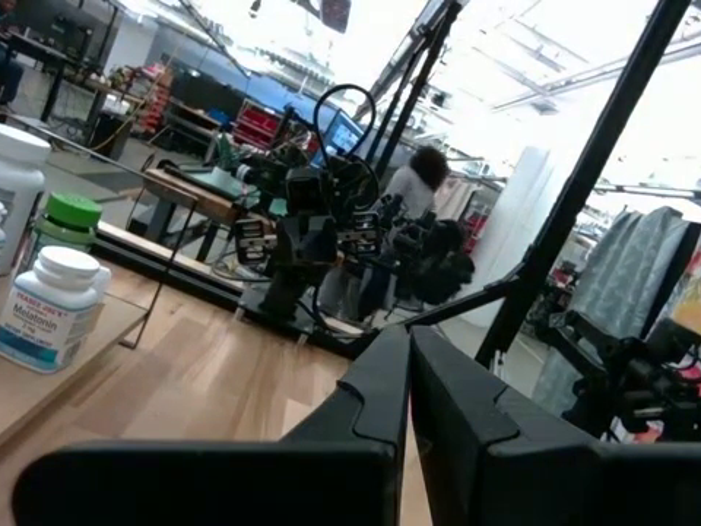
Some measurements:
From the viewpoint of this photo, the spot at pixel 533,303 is 773 millimeters away.
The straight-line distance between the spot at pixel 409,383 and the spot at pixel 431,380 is 4 millimeters.
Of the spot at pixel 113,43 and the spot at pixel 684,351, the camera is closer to the spot at pixel 684,351.
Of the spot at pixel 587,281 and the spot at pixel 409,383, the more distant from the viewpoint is the spot at pixel 587,281.
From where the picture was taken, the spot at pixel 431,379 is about 81 millimeters away.
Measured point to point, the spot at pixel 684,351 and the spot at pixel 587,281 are 2630 millimeters apart.
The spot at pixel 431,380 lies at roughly 81 millimeters from the camera.
